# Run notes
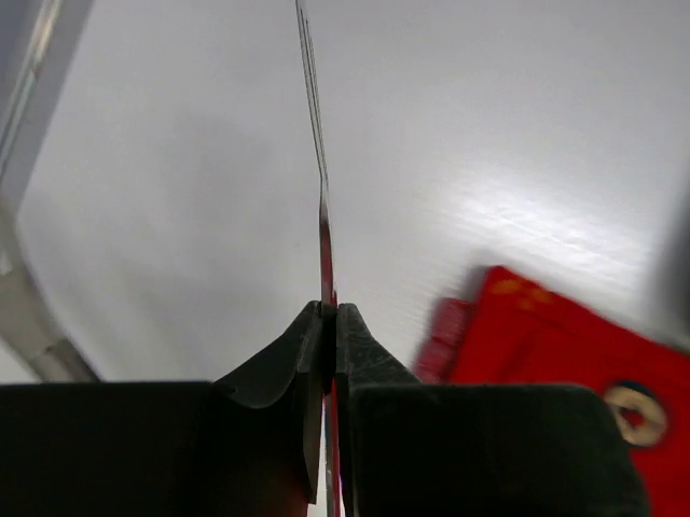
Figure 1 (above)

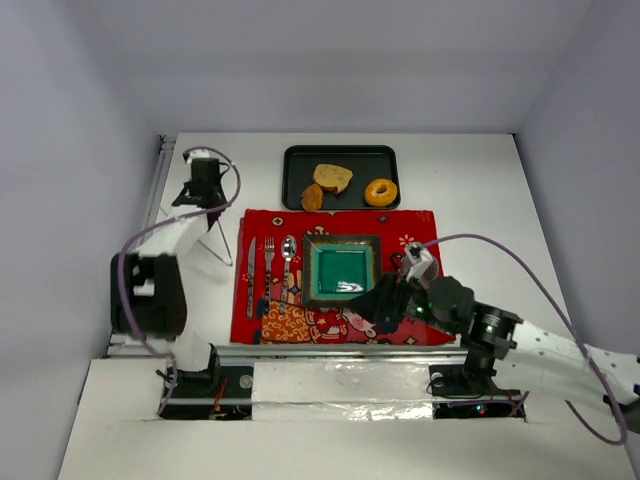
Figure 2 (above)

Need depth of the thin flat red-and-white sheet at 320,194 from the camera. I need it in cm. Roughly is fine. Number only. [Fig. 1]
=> 24
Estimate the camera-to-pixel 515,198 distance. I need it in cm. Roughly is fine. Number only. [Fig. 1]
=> 24
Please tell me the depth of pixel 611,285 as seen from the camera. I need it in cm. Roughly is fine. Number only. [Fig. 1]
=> 24
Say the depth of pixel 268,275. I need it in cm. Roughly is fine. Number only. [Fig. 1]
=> 25
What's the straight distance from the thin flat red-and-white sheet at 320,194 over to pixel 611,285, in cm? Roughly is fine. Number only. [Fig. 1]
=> 18
